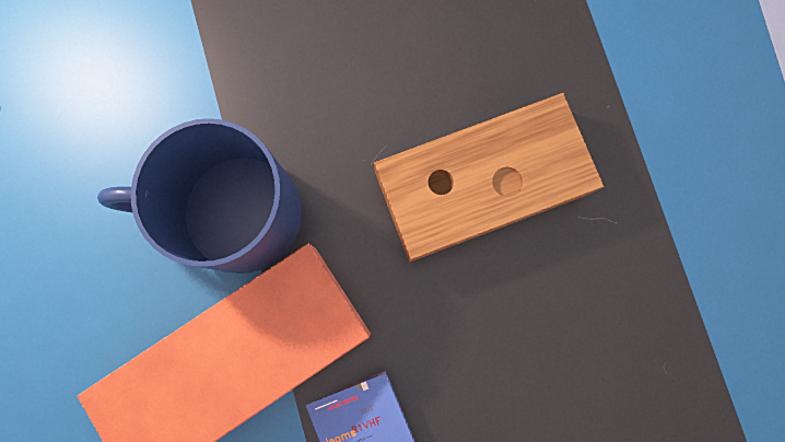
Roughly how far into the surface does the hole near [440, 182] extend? 2.3 centimeters
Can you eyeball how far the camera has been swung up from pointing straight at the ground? 7 deg
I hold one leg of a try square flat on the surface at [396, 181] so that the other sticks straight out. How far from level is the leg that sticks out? 90 deg
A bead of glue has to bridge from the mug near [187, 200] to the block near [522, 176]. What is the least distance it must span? 6.0 centimeters
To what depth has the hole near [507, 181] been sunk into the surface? 0.5 centimeters
